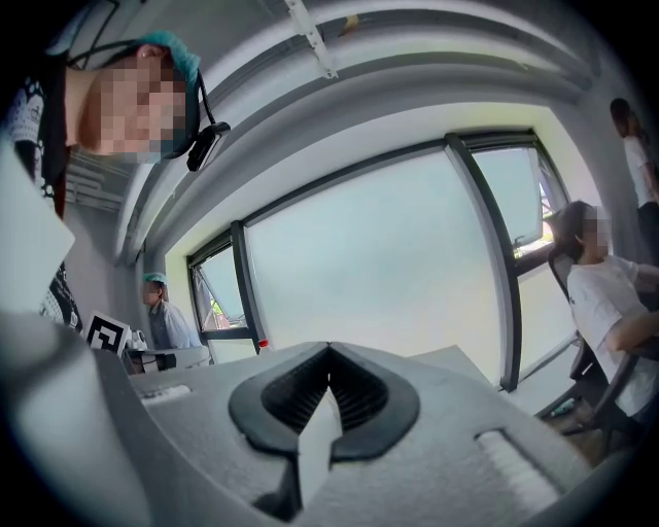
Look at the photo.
Can you tell me whether pixel [375, 138] or pixel [303, 214] is closer to the camera? Answer: Going with pixel [375, 138].
Can you tell me whether pixel [360, 156] or pixel [299, 210] is closer to the camera? Answer: Going with pixel [360, 156].
Please report the distance between the lens and pixel [242, 287]. Answer: I'd say 104.7 centimeters.
